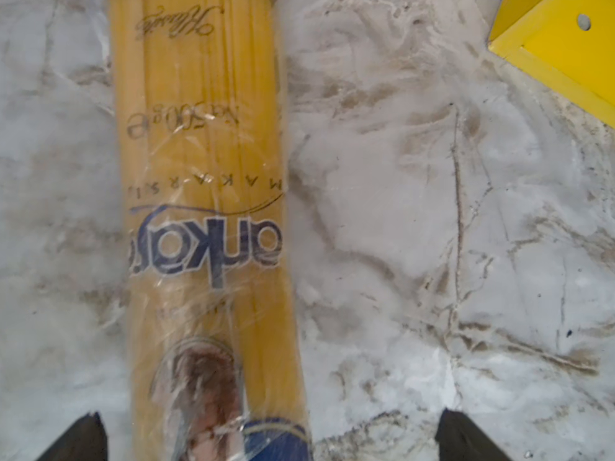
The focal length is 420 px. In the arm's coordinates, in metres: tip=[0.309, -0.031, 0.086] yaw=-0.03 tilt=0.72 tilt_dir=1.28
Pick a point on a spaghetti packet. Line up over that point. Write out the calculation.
Spaghetti packet: at (223, 447)
Spot straight below the gripper: (238, 398)
Error right in the image ≈ -0.005 m
Error up in the image ≈ -0.014 m
Image right, in the arm's axes = (cos(yaw), sin(yaw)) = (cos(-0.03), sin(-0.03)) = (1.000, -0.030)
Image up, in the arm's axes = (-sin(yaw), cos(yaw)) = (0.030, 1.000)
Move = error right · image right + error up · image up = -0.005 · (1.000, -0.030) + (-0.014) · (0.030, 1.000) = (-0.005, -0.014) m
Goal = tip + move = (0.309, -0.031) + (-0.005, -0.014) = (0.304, -0.045) m
Length of the move = √((-0.005)² + (-0.014)²) = 0.015 m
Lined up before moving (within 0.02 m)? 0.015 < 0.02, so yes
